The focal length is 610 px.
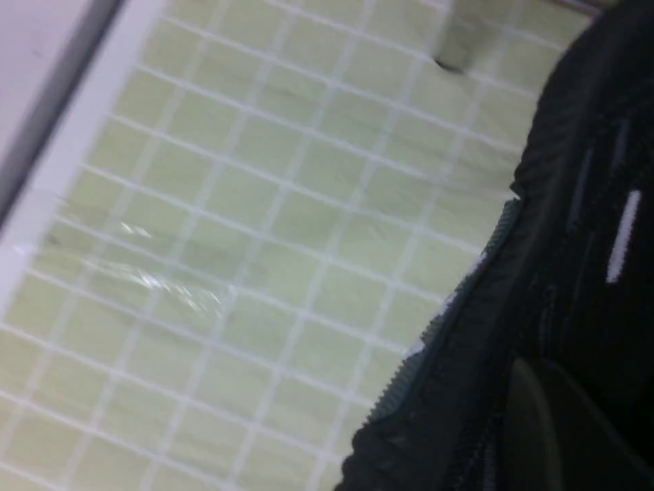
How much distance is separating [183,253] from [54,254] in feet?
0.286

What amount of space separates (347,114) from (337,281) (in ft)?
0.380

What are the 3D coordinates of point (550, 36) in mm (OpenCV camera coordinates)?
(153, -144, 430)

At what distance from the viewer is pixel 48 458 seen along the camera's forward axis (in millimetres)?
388

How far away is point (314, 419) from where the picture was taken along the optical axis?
389 millimetres

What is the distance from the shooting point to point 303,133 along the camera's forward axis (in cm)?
42.2

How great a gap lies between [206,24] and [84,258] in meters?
0.185

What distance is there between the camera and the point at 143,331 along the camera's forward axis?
40.0 centimetres

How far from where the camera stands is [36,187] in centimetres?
41.9

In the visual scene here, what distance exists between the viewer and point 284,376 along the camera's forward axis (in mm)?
394

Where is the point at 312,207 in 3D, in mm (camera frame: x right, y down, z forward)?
(-10, -25, 412)

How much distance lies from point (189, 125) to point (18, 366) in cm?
19.5

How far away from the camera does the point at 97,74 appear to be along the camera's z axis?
0.434 m

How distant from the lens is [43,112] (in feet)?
1.410

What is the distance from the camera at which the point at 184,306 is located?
1.319 feet

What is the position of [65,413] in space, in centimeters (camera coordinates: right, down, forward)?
(-16.8, 10.8, 39.2)

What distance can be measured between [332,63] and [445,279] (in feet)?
0.552

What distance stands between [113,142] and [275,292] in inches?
6.06
